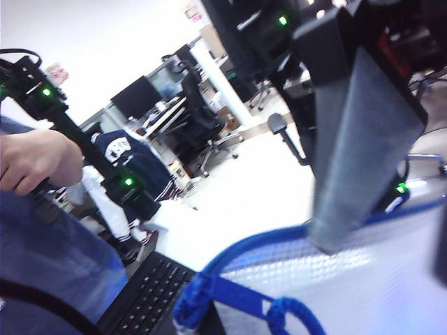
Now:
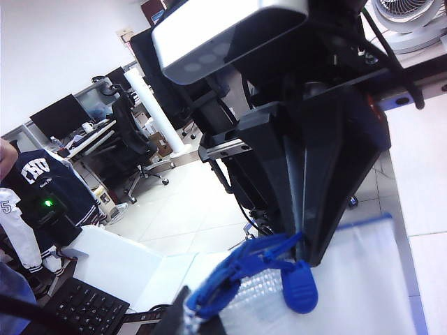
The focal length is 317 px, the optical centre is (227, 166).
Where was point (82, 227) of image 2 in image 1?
[161, 203]
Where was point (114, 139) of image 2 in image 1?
[185, 116]
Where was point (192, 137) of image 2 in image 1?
[259, 109]
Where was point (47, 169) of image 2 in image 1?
[128, 148]
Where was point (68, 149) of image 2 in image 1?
[145, 128]
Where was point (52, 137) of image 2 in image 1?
[130, 118]
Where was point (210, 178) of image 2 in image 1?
[281, 150]
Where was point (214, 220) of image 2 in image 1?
[287, 193]
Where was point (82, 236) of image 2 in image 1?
[160, 211]
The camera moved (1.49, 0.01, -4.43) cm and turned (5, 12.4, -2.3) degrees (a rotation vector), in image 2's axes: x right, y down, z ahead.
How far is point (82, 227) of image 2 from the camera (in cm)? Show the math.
In image 1: (161, 203)
Lens distortion: small
With the camera's turn undone = (161, 203) rotated by (-5, -12.4, 2.3) degrees = (81, 231)
Parallax in y = 231 - 227 = 4 px, too small to triangulate
Depth ≈ 79.7 cm
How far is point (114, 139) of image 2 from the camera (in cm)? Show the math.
In image 1: (185, 116)
Lens distortion: small
With the camera's turn undone = (185, 116) rotated by (-5, -12.4, 2.3) degrees = (114, 139)
Parallax in x = 114 - 114 = 0 px, too small to triangulate
Depth ≈ 350.6 cm
